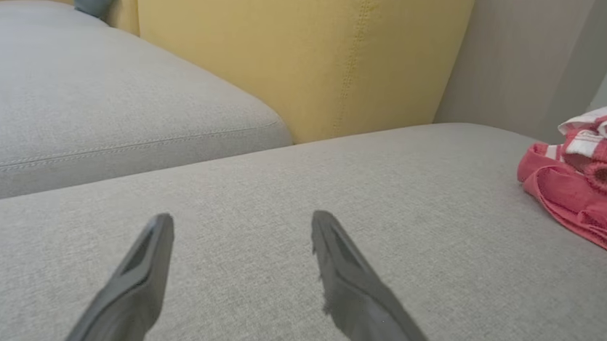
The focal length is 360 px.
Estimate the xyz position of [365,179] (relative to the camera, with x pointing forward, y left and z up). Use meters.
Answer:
(0.349, -0.056, -0.009)

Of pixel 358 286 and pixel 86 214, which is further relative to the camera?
pixel 86 214

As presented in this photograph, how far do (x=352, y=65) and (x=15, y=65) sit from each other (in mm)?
637

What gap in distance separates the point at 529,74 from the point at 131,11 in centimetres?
135.5

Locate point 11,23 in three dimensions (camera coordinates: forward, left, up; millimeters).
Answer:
(1072, 988, 512)

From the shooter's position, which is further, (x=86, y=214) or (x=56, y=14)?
(x=56, y=14)

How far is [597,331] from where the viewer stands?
0.222 m

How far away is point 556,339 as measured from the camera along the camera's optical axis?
0.686 feet

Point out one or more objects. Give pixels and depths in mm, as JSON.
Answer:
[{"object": "yellow backrest", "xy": [312, 25], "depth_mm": 623}]

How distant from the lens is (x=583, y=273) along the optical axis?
27.0 centimetres

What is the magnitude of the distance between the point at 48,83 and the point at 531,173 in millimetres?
661

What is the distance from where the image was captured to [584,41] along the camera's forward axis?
0.666 metres

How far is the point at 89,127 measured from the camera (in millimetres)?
444

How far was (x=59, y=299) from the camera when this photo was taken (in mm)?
165

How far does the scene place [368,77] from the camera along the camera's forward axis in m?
0.620

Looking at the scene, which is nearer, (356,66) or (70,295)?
(70,295)

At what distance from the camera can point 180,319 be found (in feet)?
0.555

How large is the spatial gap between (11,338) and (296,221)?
186mm
